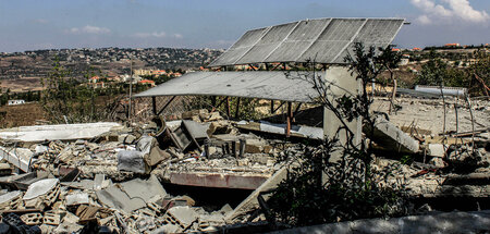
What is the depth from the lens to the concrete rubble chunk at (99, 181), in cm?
710.7
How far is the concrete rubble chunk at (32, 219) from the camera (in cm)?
588.3
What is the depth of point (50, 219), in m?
5.973
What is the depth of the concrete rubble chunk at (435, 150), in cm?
606.4
